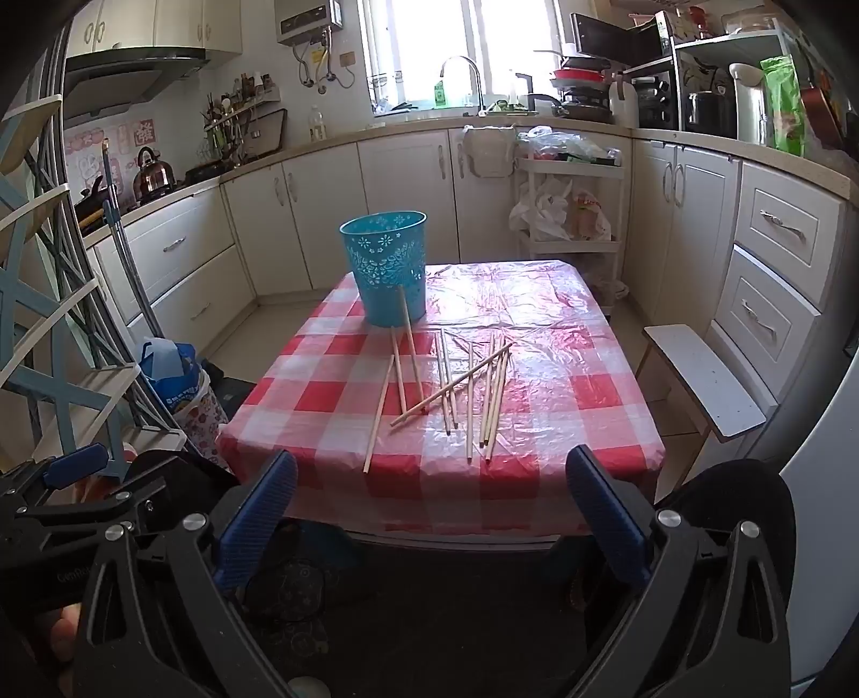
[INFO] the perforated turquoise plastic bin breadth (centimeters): 10.9
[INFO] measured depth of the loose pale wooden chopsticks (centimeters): 37.9
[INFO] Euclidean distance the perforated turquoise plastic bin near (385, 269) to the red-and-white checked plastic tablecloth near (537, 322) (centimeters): 23.7
